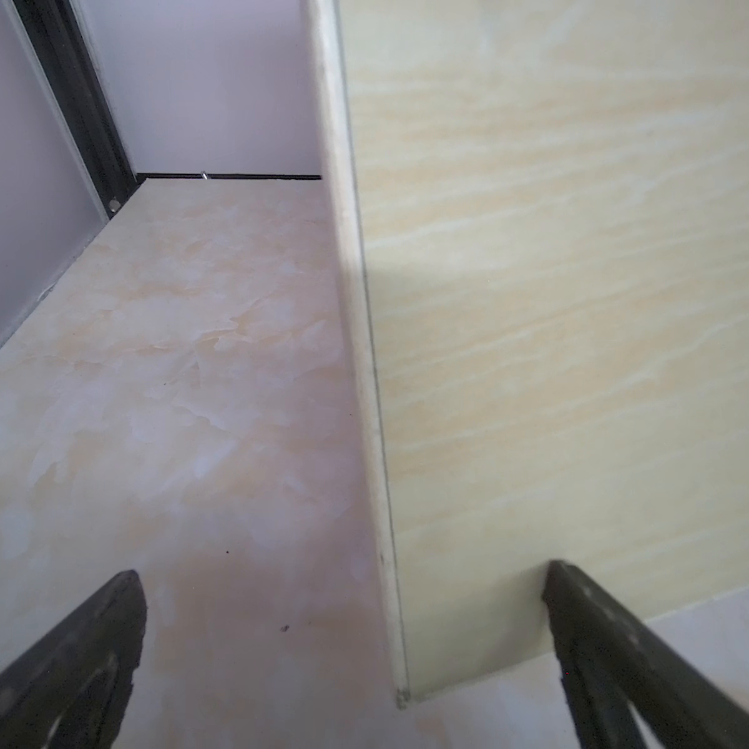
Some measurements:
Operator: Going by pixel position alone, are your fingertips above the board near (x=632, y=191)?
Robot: no
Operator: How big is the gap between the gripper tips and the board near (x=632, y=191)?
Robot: approx. 0.093 meters
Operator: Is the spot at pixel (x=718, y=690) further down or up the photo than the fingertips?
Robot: down
